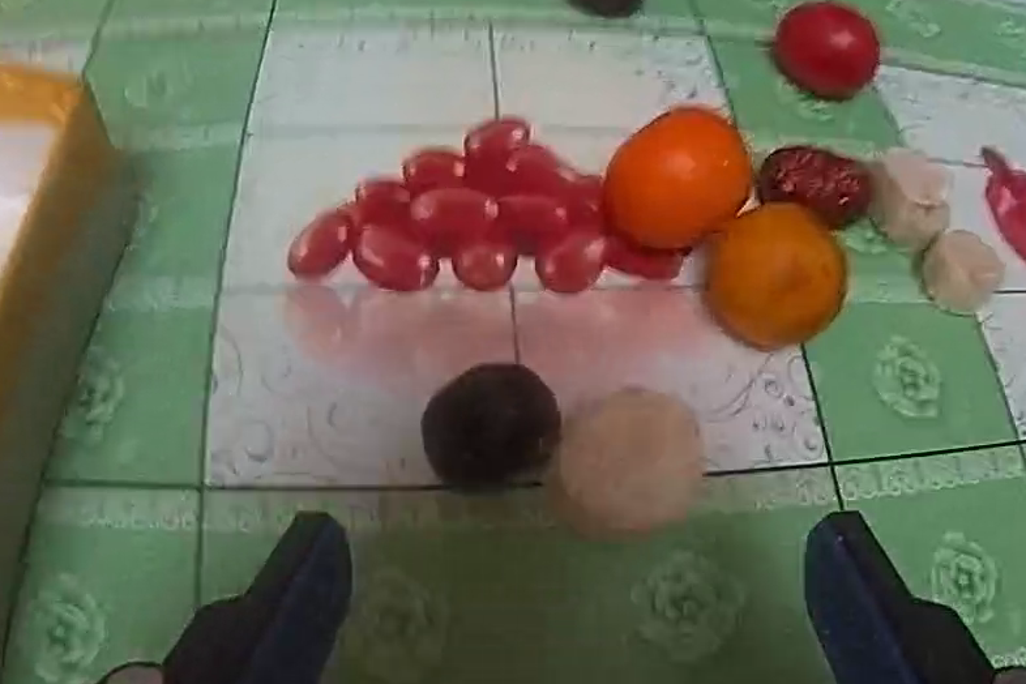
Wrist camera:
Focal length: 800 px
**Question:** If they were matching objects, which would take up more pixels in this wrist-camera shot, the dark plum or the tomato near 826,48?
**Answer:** the dark plum

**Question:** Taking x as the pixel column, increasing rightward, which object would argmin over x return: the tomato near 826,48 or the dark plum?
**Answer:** the dark plum

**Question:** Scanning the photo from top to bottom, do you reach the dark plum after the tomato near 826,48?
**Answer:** yes

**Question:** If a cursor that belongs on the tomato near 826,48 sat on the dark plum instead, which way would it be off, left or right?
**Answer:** left

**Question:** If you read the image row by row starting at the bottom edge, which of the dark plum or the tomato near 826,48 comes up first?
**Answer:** the dark plum

